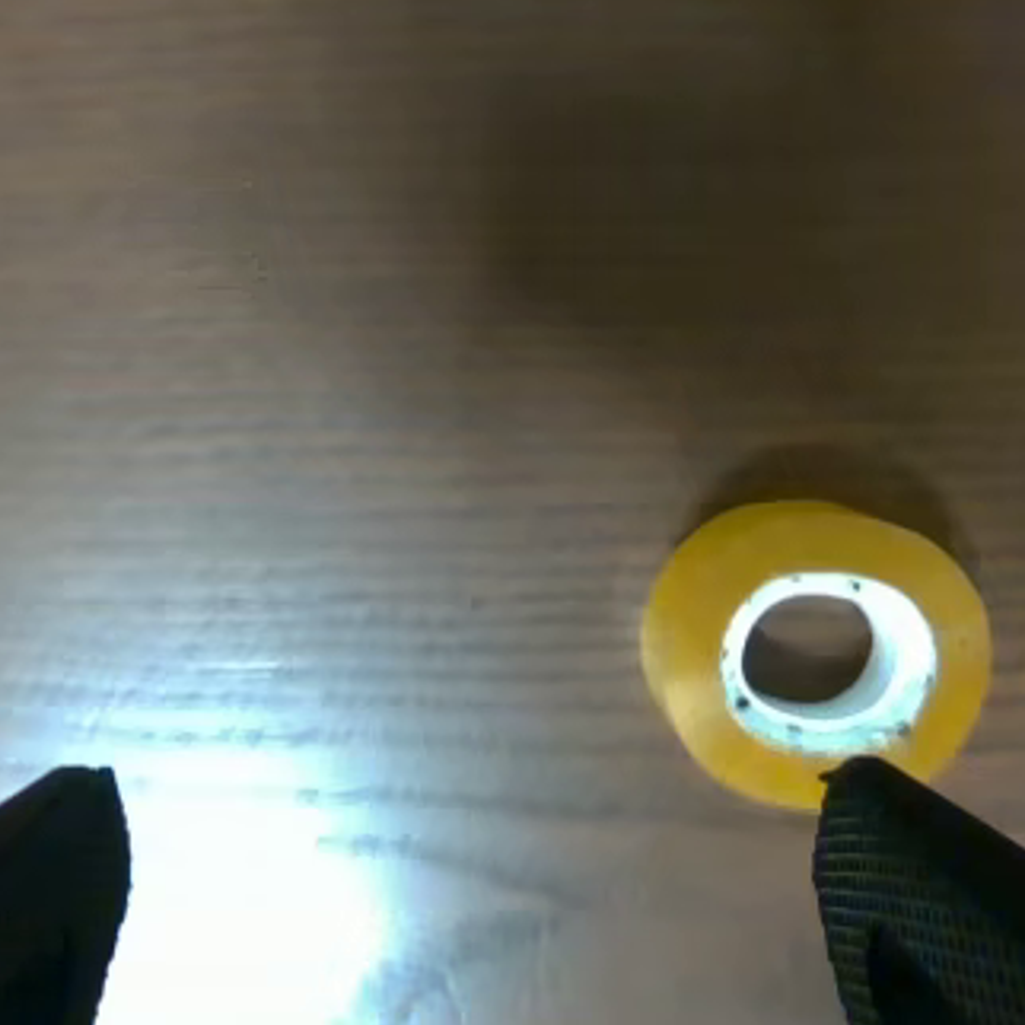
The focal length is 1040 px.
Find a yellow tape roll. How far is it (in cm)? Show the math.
Position in the image: (784, 549)
Endpoints: (644, 657), (988, 657)
Span in the image = 988 - 644 = 344 px
Real span ≈ 6.0 cm
Distance from the camera = focal length × real span / span in the image = 1040 × 6.0 / 344 = 18.1 cm
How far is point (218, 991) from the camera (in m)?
0.20
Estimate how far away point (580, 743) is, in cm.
19.5
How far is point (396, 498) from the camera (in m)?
0.19
